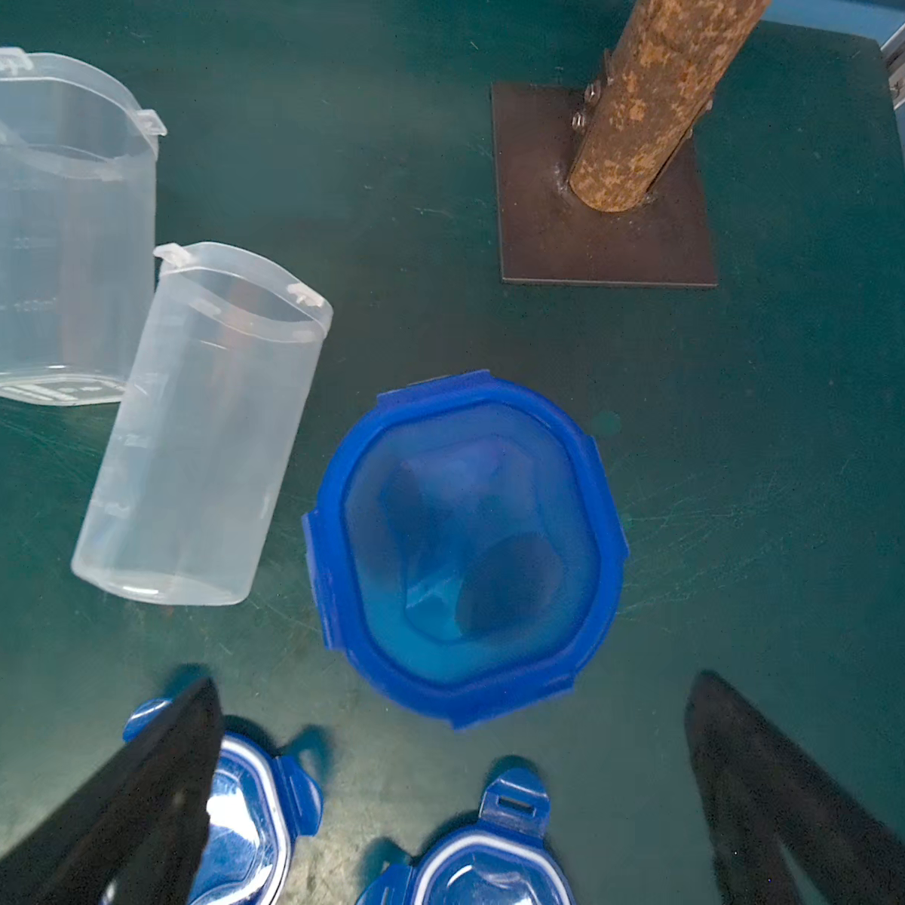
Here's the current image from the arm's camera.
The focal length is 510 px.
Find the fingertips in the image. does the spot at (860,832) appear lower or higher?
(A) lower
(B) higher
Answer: A
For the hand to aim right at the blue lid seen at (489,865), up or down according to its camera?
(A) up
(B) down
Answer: B
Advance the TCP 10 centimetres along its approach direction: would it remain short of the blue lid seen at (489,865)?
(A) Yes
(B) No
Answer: B
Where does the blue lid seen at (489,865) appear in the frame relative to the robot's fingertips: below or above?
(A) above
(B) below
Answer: B
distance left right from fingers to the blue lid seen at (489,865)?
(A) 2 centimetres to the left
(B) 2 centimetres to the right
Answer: B
